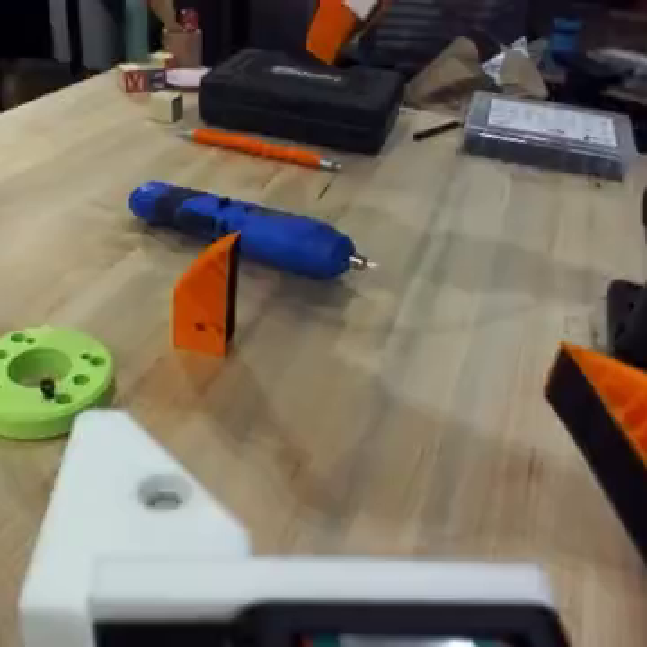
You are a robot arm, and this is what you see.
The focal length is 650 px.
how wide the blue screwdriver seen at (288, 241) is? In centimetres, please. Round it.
4 cm or so.

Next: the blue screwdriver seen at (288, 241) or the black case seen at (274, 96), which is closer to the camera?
The nearer one is the blue screwdriver.

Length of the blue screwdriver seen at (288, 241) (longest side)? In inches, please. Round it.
Estimated 9 in.

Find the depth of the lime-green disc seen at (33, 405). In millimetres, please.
It's roughly 374 mm from the lens.

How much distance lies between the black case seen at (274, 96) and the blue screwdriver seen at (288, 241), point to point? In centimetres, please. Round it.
About 33 cm.

